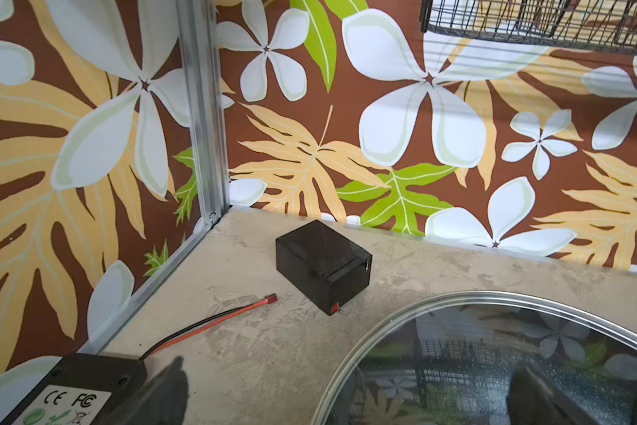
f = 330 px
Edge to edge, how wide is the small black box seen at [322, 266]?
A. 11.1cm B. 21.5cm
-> A.
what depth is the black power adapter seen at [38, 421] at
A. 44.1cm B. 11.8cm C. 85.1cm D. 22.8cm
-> D.
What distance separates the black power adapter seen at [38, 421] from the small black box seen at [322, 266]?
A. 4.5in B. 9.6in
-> B.
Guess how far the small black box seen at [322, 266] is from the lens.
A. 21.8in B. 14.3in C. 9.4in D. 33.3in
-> B.
